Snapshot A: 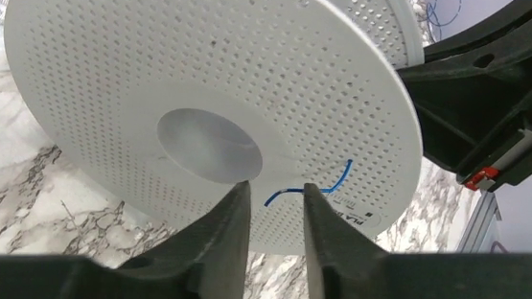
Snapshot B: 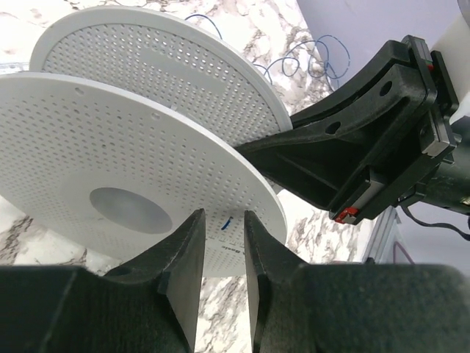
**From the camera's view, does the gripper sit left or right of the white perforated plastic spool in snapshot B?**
right

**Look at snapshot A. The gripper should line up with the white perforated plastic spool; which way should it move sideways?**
left

